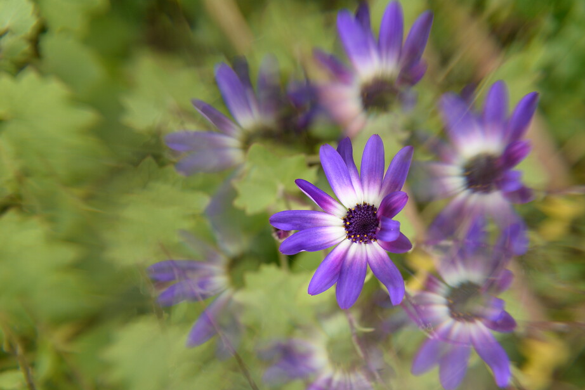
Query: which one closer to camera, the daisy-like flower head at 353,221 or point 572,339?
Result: daisy-like flower head at 353,221
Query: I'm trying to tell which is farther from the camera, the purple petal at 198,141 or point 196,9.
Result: point 196,9
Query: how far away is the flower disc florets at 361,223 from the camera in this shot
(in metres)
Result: 0.15
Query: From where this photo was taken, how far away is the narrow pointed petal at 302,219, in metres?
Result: 0.14
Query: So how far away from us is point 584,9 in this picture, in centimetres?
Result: 22
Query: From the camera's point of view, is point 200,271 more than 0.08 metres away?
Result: Yes.
